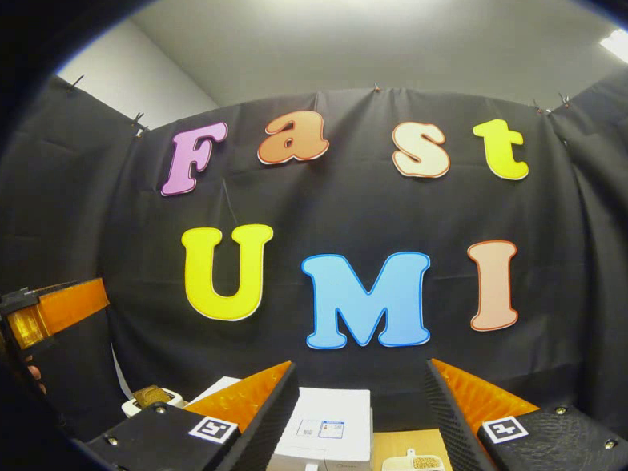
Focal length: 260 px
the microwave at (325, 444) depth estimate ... 12 inches.
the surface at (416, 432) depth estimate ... 20 inches.
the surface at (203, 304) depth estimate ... 27 inches.
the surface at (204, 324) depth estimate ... 27 inches.
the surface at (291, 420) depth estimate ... 16 inches.
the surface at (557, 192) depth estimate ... 22 inches.
